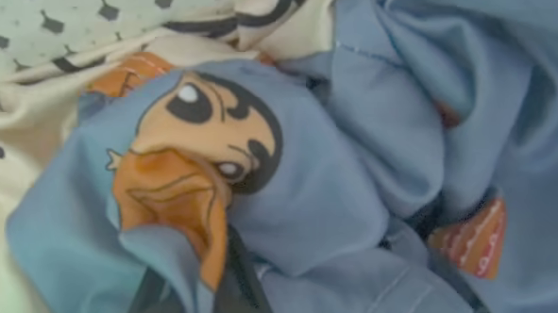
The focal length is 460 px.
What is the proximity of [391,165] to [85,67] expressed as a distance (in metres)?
0.069

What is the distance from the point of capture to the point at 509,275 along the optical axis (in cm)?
11.1

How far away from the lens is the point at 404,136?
0.101 m

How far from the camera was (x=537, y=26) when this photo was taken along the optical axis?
0.316 feet

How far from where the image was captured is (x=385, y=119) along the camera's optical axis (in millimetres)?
100

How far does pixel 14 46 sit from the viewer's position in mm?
88

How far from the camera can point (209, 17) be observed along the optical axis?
99 mm

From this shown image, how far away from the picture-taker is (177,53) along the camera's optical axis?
0.319ft

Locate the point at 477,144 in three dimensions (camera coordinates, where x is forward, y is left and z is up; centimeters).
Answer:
(10.3, -4.1, 0.2)

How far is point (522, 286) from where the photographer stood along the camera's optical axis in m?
0.110

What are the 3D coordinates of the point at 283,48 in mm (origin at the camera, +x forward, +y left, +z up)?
(100, -1, 23)

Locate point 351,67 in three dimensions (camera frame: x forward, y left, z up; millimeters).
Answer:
(98, -14, 18)

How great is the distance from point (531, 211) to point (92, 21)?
0.345 ft

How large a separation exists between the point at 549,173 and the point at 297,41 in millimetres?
65

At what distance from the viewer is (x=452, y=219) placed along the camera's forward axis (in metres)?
0.115

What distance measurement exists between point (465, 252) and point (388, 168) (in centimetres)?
2.8
